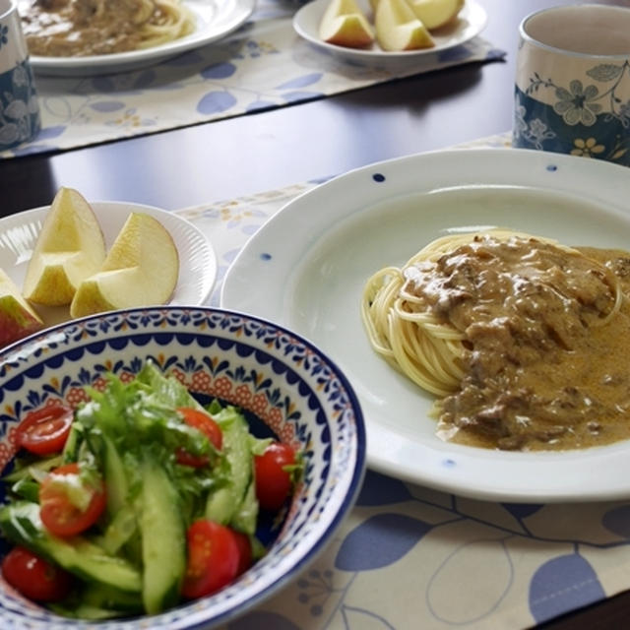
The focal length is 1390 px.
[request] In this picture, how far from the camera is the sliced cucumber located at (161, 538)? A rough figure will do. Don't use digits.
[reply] four hundred ninety-six millimetres
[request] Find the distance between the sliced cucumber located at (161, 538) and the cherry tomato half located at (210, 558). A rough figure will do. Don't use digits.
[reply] nineteen millimetres
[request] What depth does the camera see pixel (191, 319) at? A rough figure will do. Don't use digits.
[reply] five hundred ninety-nine millimetres
